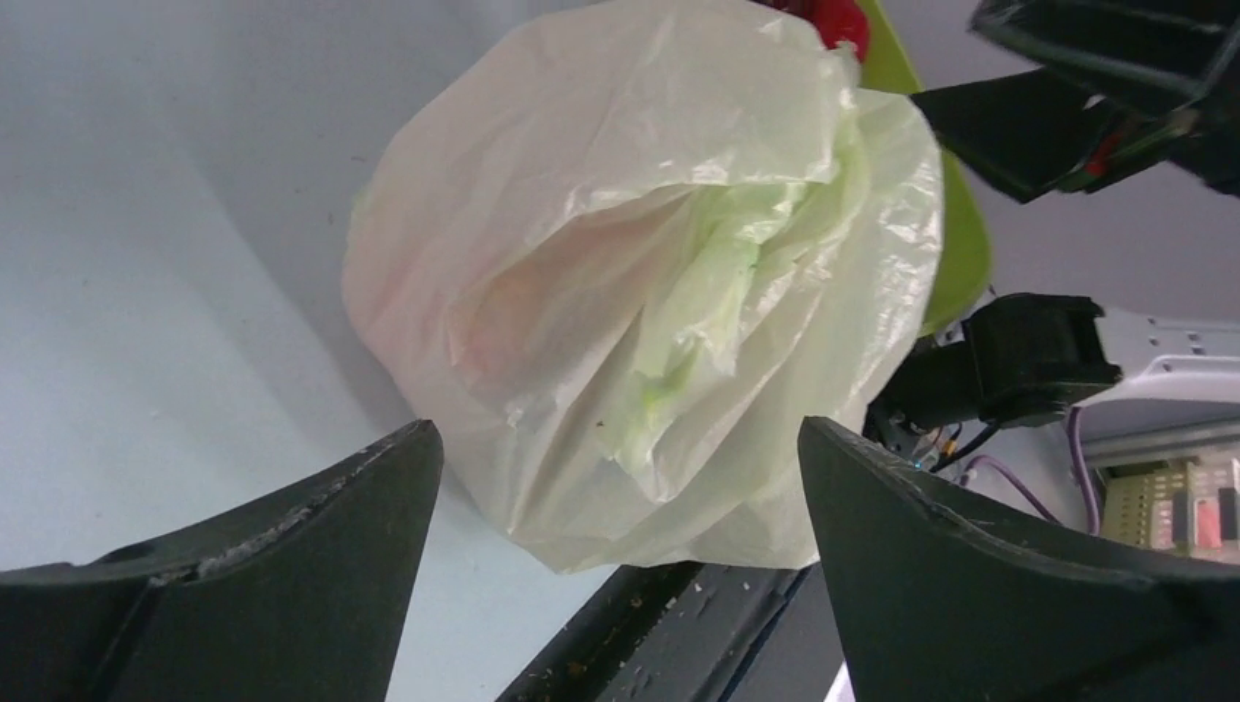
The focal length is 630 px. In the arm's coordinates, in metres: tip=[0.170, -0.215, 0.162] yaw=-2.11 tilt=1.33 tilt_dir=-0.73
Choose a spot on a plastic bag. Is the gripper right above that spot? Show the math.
Plastic bag: pixel (648, 227)
Going straight down, the gripper lands at: (402, 514)
Error right in the picture ~ 0.018 m
Error up in the picture ~ 0.069 m
Picture right, in the arm's axes = (cos(yaw), sin(yaw)) = (cos(-2.11), sin(-2.11)) = (-0.513, -0.858)
Picture up, in the arm's axes = (-sin(yaw), cos(yaw)) = (0.858, -0.513)
Move = error right * picture right + error up * picture up = 0.018 * (-0.513, -0.858) + 0.069 * (0.858, -0.513) = (0.050, -0.051) m
Goal = tip + move = (0.170, -0.215) + (0.050, -0.051) = (0.220, -0.266) m
Distance to move = sqrt(0.050**2 + (-0.051)**2) = 0.071 m
Lined up (within 0.02 m)? 0.071 >= 0.02, so no
